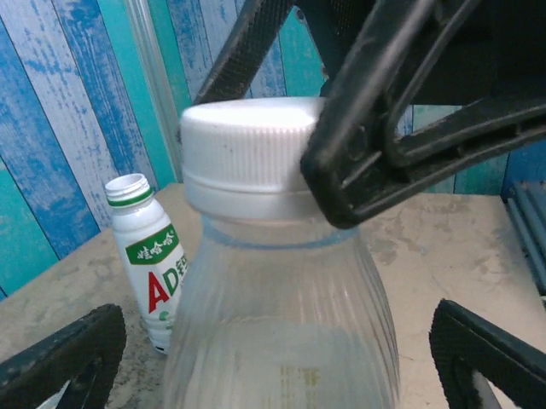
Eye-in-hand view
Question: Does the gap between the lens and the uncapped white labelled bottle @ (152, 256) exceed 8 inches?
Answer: Yes.

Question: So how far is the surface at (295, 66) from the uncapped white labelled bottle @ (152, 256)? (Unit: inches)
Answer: 19.4 inches.

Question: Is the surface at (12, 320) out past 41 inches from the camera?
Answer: No.

